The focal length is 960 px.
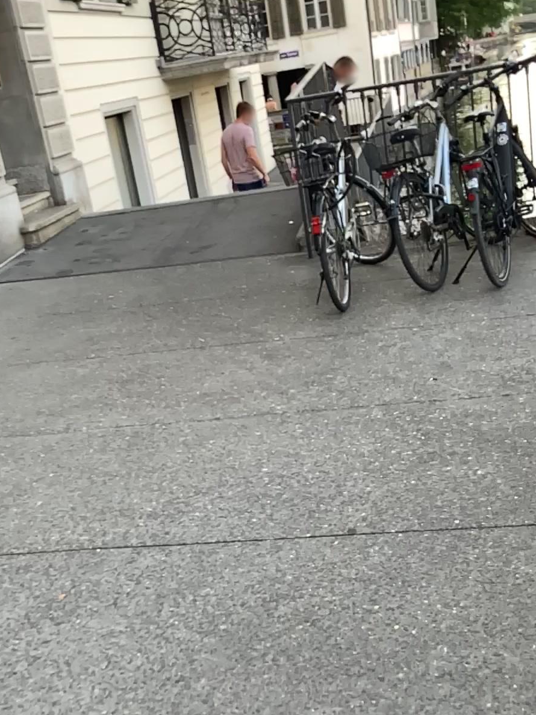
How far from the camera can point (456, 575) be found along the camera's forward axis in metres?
2.63

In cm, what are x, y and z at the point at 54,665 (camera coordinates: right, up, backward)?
(-56, -81, -247)

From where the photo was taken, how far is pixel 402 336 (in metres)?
4.85

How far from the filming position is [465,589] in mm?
2553

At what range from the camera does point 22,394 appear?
4.82m

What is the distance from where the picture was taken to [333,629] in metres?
2.46

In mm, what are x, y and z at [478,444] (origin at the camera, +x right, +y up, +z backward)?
(758, -314, -3442)

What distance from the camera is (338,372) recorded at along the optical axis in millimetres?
4457

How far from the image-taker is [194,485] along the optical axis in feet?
11.4

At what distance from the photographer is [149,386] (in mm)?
4656

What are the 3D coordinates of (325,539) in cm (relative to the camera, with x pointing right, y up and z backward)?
(18, -56, -293)

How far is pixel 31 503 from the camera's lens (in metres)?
3.52
